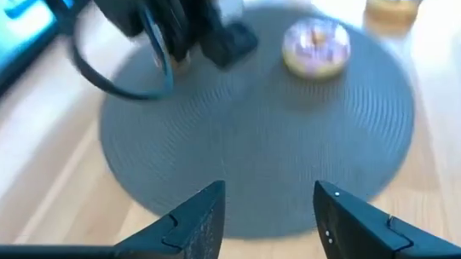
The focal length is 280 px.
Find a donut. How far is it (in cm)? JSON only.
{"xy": [316, 37], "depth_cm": 34.1}
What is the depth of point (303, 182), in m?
0.27
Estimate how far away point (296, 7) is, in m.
0.45
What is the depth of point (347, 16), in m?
0.42
